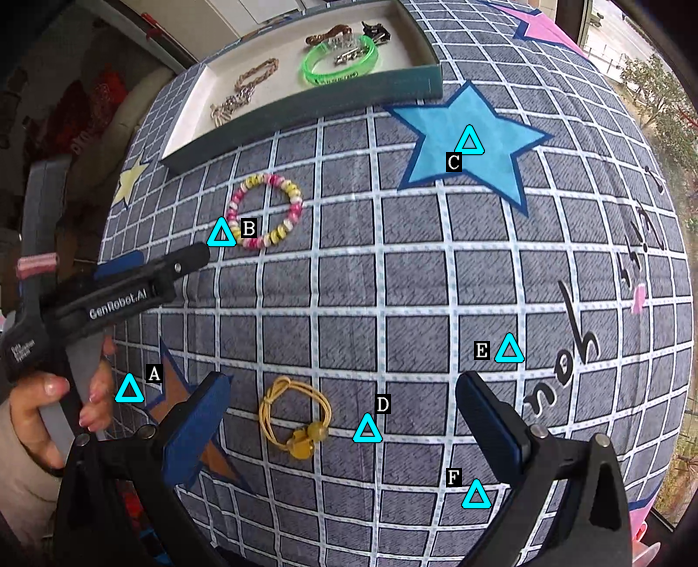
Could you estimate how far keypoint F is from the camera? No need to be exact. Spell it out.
one hundred twenty-three millimetres

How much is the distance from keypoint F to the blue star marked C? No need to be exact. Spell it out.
two hundred forty-two millimetres

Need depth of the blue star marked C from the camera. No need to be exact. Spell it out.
one hundred fifty-two millimetres

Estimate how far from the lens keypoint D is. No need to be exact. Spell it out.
one hundred fifty-two millimetres

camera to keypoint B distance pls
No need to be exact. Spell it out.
two hundred seven millimetres

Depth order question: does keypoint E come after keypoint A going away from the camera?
nope

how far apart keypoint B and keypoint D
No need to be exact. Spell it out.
one hundred eighty-eight millimetres

